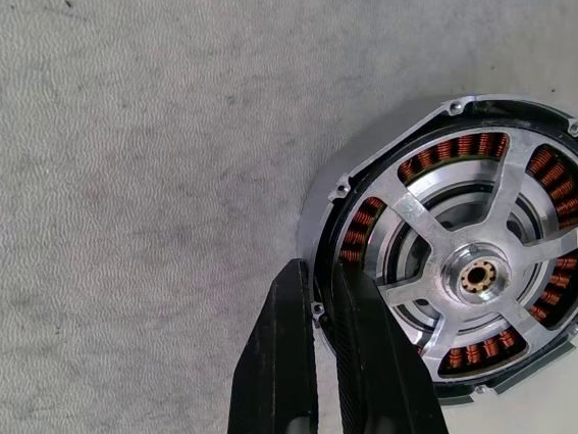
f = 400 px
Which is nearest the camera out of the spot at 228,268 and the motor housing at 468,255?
the motor housing at 468,255
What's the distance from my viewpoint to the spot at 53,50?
91 mm
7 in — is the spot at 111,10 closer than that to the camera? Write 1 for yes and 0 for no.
1
